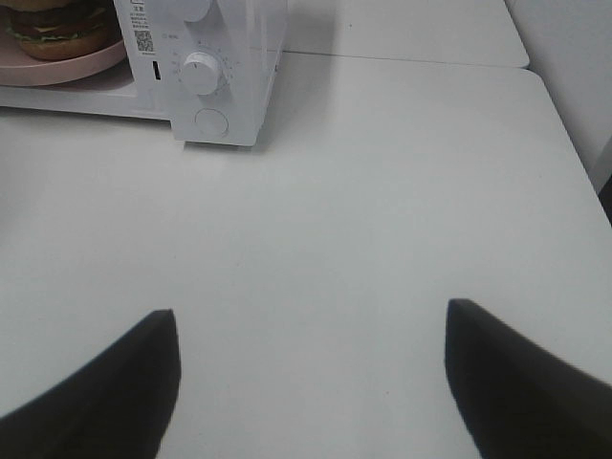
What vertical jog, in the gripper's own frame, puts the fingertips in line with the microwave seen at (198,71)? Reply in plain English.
Viewed through the wrist-mounted camera, the microwave is displaced vertically from the gripper's boresight by 0.04 m up.
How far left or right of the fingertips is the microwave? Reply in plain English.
Measured left/right from the fingertips, the microwave sits 0.09 m left.
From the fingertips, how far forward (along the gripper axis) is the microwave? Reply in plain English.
The approach-axis offset between the TCP and the microwave is 0.37 m.
